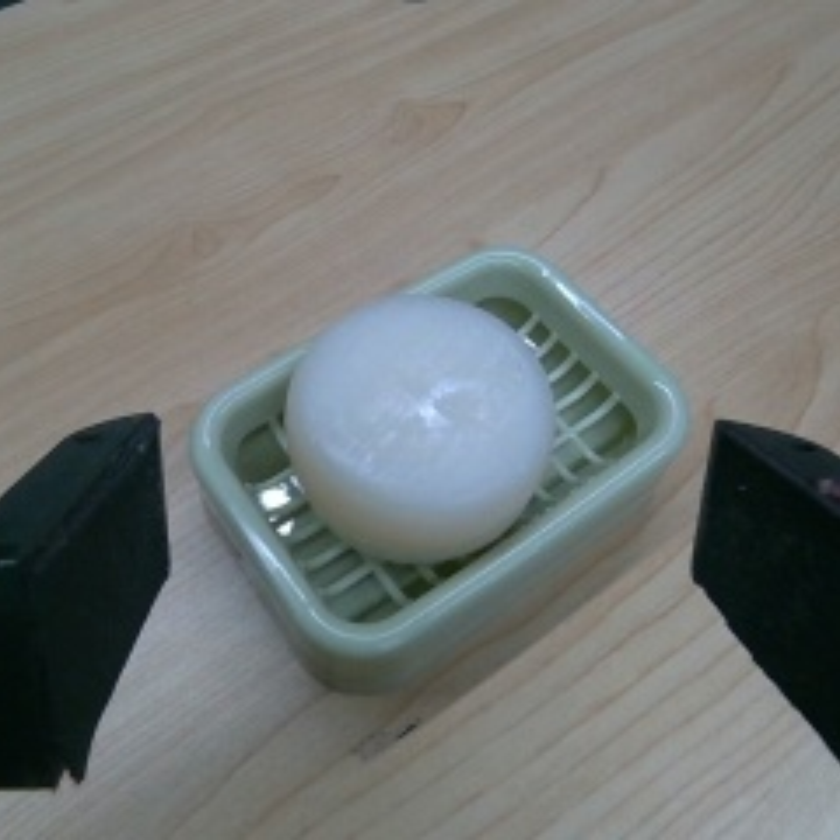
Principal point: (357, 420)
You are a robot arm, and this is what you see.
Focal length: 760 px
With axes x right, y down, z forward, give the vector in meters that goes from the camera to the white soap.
(0.015, 0.000, 0.175)
